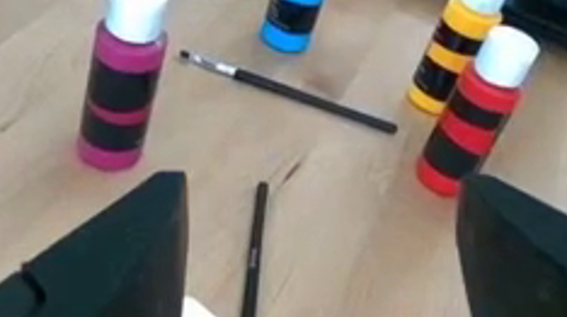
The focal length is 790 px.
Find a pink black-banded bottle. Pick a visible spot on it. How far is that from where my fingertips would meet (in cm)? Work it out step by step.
Where the fingertips would meet: pixel (333, 207), depth ~ 10.9 cm
Pink black-banded bottle: pixel (129, 35), depth ~ 35.6 cm
Forward = object depth - fingertip depth = 35.6 - 10.9 = 24.7 cm
Right of the fingertips ~ -6.8 cm
Down from the fingertips ~ -3.6 cm
Straight-line distance = sqrt(forward**2 + right**2 + down**2) = sqrt(24.7**2 + (-6.8)**2 + (-3.6)**2) = 25.9 cm
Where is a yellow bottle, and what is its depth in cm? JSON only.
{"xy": [473, 8], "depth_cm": 46.7}
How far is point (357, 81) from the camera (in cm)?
52.1
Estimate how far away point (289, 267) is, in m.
0.377
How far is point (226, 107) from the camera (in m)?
0.464
